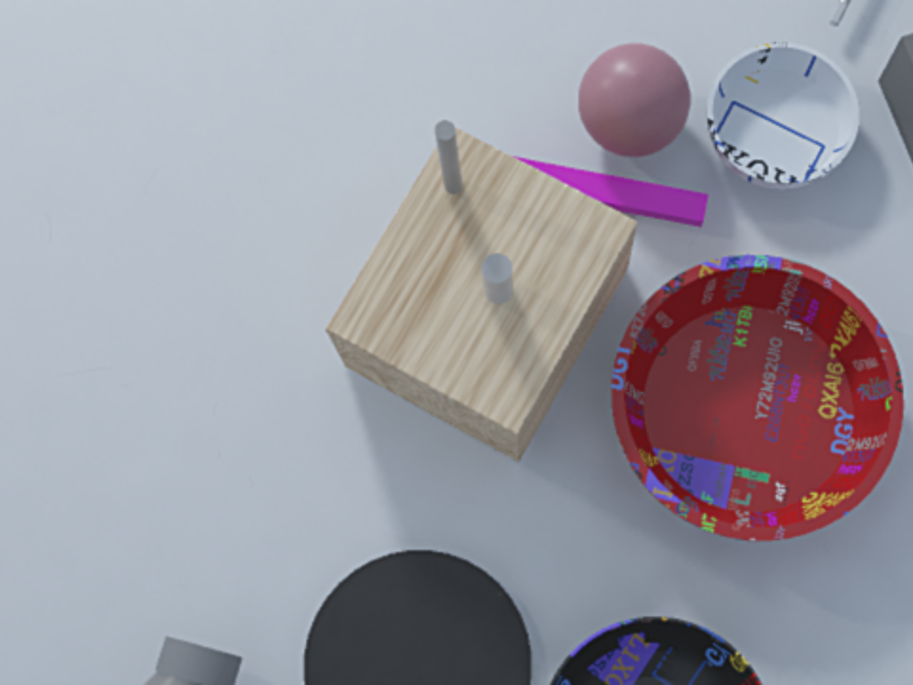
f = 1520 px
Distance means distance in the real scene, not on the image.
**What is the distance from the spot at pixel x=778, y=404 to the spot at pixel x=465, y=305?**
14 centimeters

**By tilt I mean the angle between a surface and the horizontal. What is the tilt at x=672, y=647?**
45 degrees

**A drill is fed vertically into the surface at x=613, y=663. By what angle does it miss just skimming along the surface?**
52 degrees

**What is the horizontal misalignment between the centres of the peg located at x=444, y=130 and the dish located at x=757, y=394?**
14 centimeters

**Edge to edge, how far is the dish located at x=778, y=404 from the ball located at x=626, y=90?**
5 centimeters

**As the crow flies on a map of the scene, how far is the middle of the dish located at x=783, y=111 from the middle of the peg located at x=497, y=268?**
15 centimeters

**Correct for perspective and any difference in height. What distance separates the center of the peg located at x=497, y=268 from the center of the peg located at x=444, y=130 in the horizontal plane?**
4 centimeters

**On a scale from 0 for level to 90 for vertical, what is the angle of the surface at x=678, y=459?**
0 degrees

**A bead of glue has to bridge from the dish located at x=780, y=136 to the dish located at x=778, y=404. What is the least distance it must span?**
4 centimeters

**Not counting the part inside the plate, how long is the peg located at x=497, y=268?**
3 centimeters

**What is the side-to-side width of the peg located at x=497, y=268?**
1 centimeter

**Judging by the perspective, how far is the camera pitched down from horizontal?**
76 degrees

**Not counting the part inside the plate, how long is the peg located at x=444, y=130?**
6 centimeters

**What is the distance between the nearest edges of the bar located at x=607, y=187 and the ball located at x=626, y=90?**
1 centimeter

